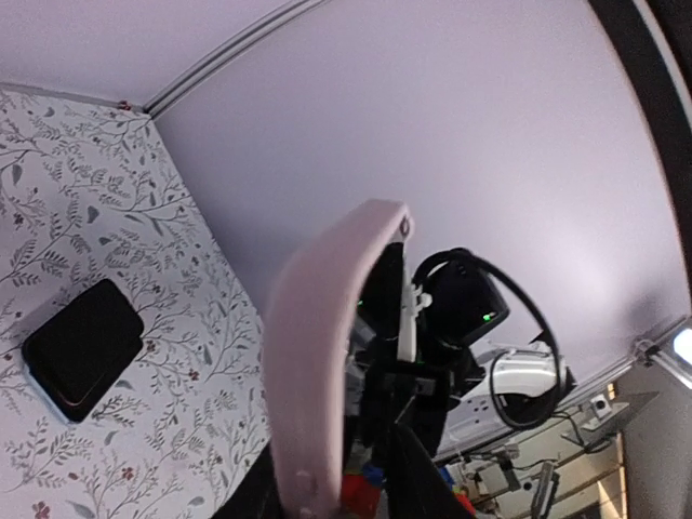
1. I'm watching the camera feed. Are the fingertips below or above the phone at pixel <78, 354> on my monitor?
below
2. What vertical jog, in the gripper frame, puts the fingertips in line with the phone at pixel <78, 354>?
down by 11.1 cm
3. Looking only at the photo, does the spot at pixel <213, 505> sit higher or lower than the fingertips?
lower
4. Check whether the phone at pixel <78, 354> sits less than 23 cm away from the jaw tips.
no
